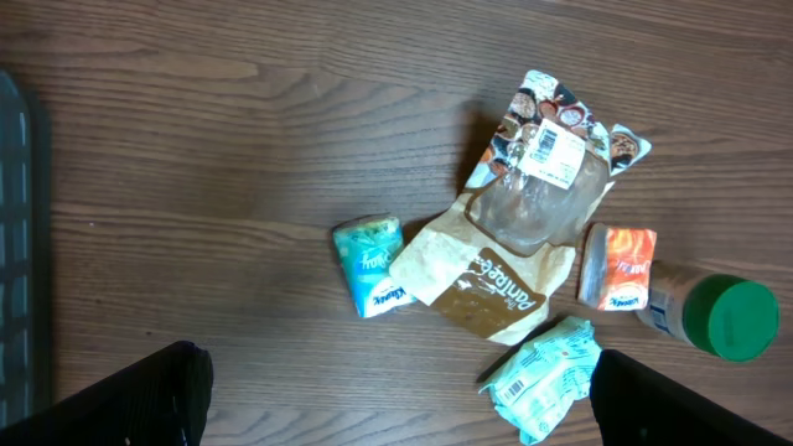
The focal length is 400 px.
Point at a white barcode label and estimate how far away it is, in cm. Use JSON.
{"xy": [552, 160], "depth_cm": 29.5}
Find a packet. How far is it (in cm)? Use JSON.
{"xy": [535, 385], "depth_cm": 35.8}
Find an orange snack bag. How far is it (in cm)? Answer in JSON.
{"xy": [621, 247], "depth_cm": 34.9}
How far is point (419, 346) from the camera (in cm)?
35.9
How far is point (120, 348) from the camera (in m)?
0.318
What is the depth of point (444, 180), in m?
0.348
